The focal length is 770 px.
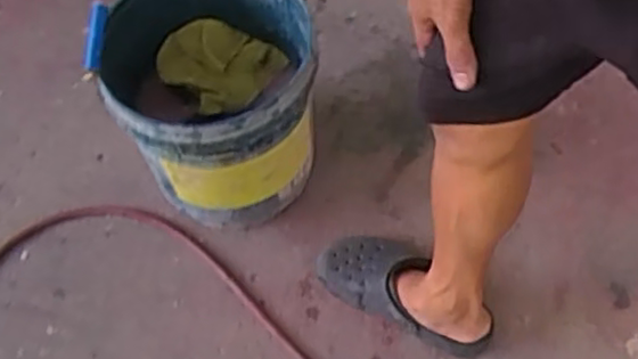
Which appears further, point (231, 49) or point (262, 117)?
point (231, 49)

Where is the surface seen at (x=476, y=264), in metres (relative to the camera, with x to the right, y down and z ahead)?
(0.197, 0.106, 0.977)

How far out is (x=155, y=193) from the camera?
4.272ft

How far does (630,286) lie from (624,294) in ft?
0.063

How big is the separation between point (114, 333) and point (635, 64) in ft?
2.866

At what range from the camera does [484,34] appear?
0.688 m

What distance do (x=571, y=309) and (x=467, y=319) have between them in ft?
0.664

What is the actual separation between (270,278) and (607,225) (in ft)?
1.772

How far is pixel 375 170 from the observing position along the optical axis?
1321 mm

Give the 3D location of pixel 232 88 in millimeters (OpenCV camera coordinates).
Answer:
(-134, -141, 1184)

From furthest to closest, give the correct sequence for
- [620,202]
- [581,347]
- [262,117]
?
[620,202]
[581,347]
[262,117]

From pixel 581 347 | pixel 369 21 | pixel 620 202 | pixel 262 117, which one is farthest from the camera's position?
pixel 369 21

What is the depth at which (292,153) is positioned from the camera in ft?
3.893

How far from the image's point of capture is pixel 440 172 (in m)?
0.893

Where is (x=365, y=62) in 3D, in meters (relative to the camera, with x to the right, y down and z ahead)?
(0.087, -0.222, 1.451)

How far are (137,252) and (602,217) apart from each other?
0.754 metres

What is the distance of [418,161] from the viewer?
4.285ft

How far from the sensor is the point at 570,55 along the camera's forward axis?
65.4 centimetres

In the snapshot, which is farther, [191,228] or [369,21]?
[369,21]

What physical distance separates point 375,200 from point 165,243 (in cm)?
35.3

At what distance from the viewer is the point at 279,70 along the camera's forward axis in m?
1.230

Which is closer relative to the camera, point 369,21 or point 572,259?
point 572,259

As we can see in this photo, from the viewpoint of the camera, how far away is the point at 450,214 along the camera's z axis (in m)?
0.905
